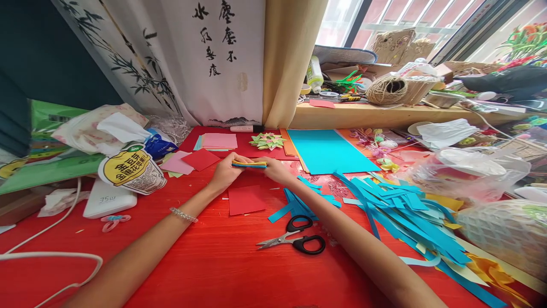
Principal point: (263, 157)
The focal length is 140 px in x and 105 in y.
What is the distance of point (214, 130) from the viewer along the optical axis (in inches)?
20.74

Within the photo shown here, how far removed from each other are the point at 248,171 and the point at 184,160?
0.188 meters

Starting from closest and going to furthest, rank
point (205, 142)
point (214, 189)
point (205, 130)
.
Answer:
1. point (214, 189)
2. point (205, 142)
3. point (205, 130)

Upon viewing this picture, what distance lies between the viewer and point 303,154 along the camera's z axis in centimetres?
43.3

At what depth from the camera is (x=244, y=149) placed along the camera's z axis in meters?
0.440

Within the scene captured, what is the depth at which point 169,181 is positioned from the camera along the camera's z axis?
0.337 m

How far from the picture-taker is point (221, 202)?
0.289 m

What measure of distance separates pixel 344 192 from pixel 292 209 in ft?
0.476

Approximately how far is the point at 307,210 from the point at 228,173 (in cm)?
19.0

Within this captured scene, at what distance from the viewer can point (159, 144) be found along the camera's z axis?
34.8 centimetres

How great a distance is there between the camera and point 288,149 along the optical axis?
45.0 cm

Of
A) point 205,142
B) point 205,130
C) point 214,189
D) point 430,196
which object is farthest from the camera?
point 205,130

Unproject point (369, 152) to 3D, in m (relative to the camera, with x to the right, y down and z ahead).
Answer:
(0.357, -0.021, 0.456)

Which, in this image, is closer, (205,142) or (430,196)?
(430,196)

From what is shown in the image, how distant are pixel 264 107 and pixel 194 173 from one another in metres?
0.345

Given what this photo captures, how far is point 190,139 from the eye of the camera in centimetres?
45.6

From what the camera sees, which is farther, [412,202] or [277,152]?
[277,152]

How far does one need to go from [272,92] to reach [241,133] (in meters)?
0.211

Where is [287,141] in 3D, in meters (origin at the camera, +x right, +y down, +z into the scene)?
(0.086, -0.073, 0.484)

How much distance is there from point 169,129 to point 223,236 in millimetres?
451

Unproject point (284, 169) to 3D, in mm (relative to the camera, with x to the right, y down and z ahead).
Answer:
(46, 34, 297)

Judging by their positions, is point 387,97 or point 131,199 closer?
point 131,199

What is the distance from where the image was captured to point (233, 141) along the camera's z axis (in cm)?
47.9
